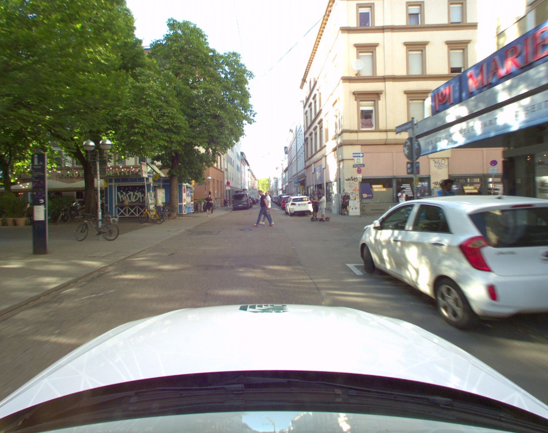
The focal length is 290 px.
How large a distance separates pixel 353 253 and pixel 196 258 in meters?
3.98

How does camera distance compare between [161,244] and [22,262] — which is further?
[161,244]

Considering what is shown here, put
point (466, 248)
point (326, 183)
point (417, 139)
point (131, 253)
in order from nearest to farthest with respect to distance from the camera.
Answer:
point (466, 248), point (417, 139), point (131, 253), point (326, 183)

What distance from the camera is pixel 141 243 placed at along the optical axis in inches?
383

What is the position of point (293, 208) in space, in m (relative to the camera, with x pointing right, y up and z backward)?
(1.40, 0.60, -21.50)

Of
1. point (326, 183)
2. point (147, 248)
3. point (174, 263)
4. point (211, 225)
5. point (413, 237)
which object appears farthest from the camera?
point (326, 183)

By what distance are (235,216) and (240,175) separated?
5045cm

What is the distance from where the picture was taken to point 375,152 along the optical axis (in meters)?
20.6

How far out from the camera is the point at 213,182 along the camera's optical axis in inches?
1369

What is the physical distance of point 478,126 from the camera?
222 inches

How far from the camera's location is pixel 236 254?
752 cm

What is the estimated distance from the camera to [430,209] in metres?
4.25

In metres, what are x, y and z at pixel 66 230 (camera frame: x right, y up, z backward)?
(-10.48, -0.69, -14.08)

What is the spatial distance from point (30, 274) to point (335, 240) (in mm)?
8132

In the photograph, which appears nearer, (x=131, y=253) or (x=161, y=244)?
(x=131, y=253)

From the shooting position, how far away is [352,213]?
20516 millimetres

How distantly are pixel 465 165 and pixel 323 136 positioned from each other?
37.9 ft

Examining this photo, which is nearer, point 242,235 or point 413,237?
point 413,237

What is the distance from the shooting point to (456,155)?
68.2 ft

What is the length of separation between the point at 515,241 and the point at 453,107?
4133 mm

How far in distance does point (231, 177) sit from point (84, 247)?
44600mm

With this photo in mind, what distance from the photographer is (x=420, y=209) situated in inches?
172

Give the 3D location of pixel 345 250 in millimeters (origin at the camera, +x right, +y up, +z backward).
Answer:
(1897, -891, -7979)
